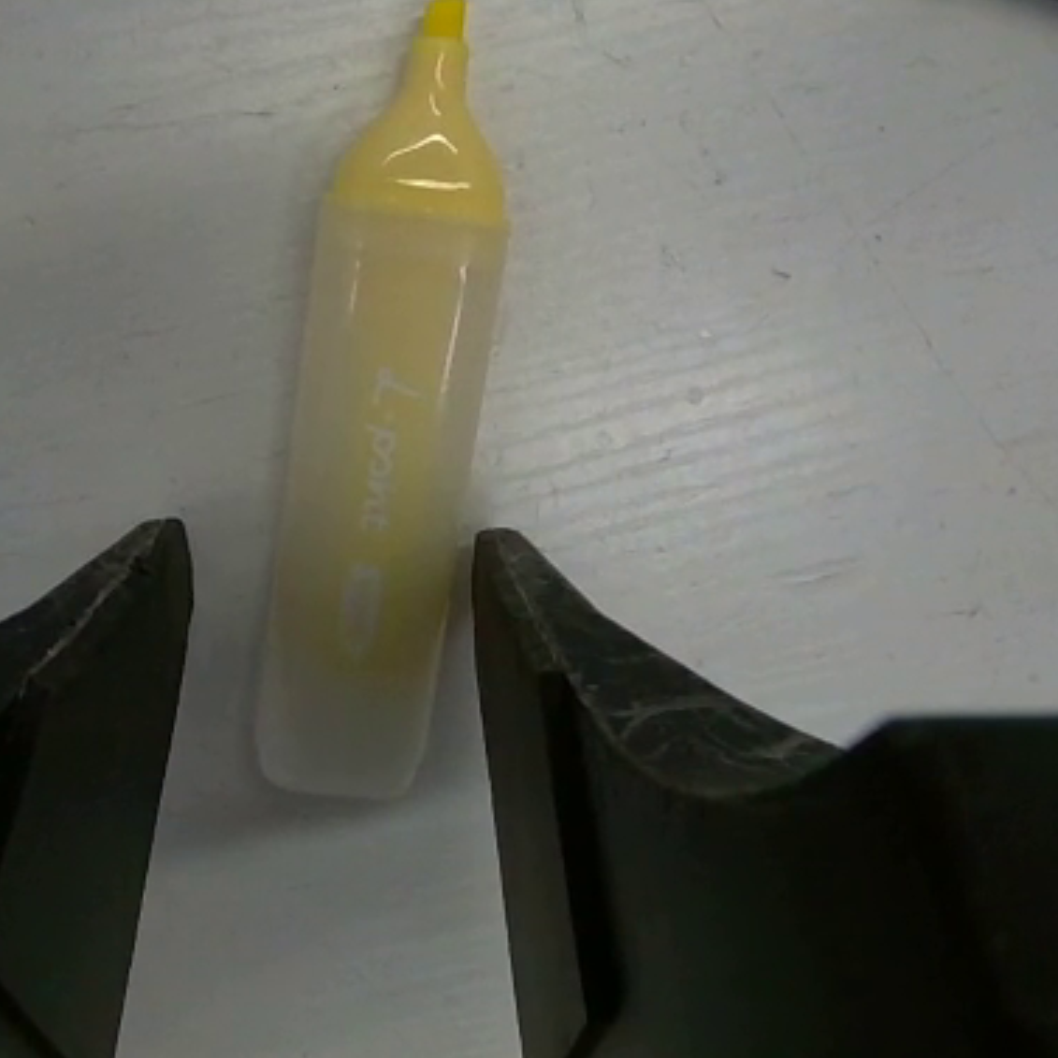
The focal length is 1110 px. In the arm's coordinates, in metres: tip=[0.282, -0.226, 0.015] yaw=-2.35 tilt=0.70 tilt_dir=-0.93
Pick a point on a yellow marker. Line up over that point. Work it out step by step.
Yellow marker: at (411, 237)
Going straight down, the gripper lands at: (329, 552)
Gap right in the picture ≈ 0.009 m
Gap up in the picture ≈ 0.042 m
Picture right, in the arm's axes = (cos(yaw), sin(yaw)) = (cos(-2.35), sin(-2.35)) = (-0.703, -0.711)
Picture up, in the arm's axes = (-sin(yaw), cos(yaw)) = (0.711, -0.703)
Move = gap right × picture right + gap up × picture up = 0.009 × (-0.703, -0.711) + 0.042 × (0.711, -0.703) = (0.024, -0.036) m
Target = tip + move = (0.282, -0.226) + (0.024, -0.036) = (0.306, -0.262) m
Distance to move = √(0.024² + (-0.036)²) = 0.043 m
Lined up already (within 0.02 m)? 0.043 ≥ 0.02, so no
